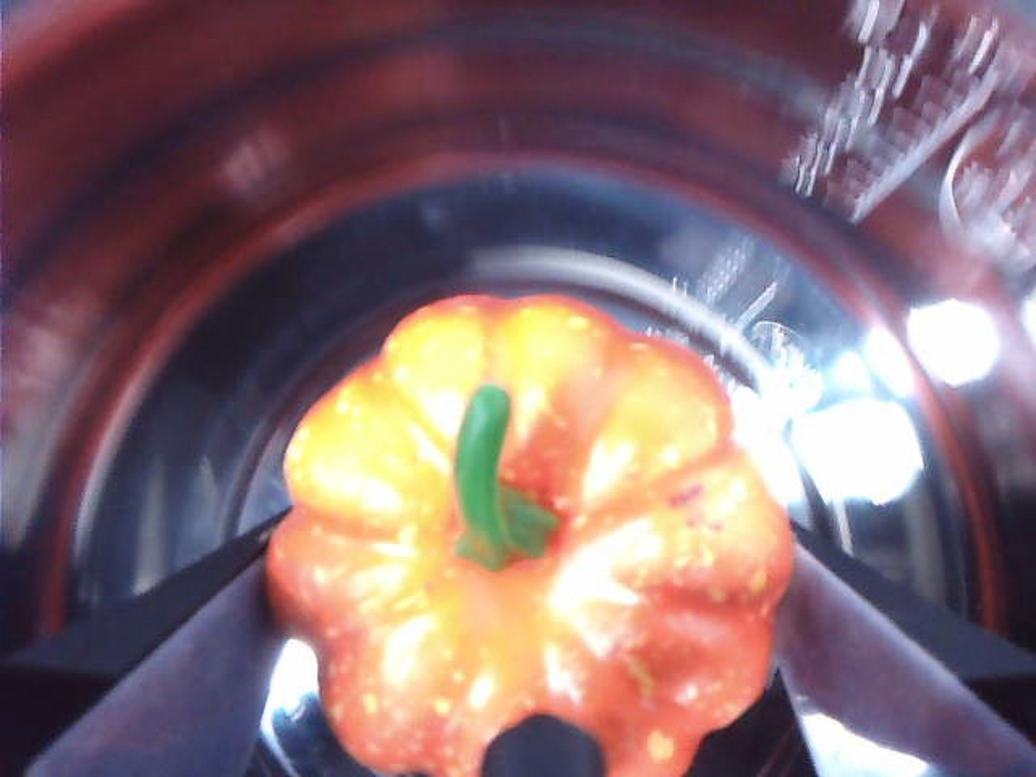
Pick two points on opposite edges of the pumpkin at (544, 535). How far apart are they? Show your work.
True size: about 7.4 cm
Endpoints: (274, 535), (790, 535)
Size in pixels = 790 - 274 = 516 px
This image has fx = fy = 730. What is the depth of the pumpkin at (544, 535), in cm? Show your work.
Distance = focal length * true size / size in pixels = 730 * 7.4 / 516 = 10.5 cm
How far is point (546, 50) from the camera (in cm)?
15.0
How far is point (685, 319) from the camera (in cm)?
18.3
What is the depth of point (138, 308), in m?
0.160
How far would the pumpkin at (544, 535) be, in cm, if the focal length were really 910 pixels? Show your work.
Distance = focal length * true size / size in pixels = 910 * 7.4 / 516 = 13.1 cm
